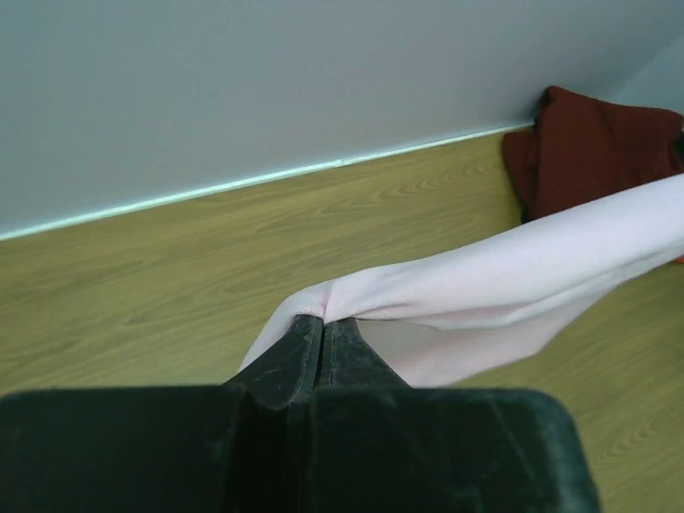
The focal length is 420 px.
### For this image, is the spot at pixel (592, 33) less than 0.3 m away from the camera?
No

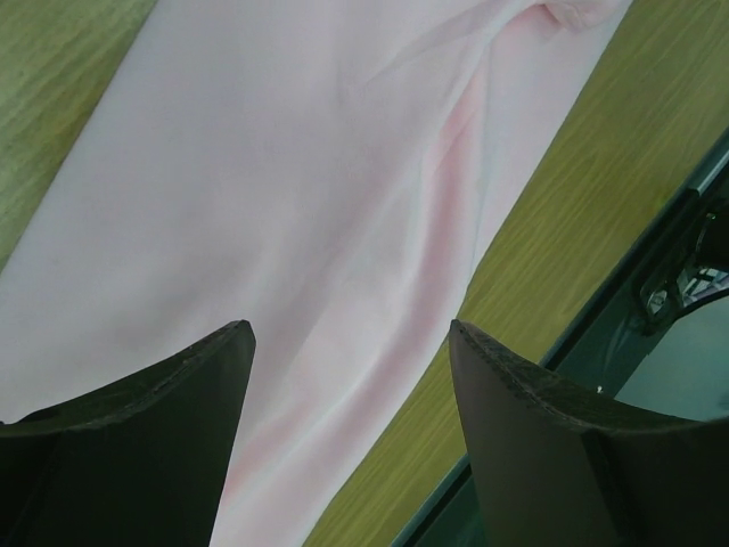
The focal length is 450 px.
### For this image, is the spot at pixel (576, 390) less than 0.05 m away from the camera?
No

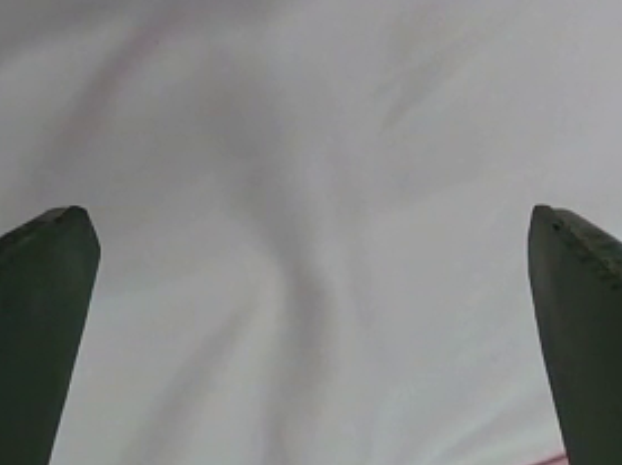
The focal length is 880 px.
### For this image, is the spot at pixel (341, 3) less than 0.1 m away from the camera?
No

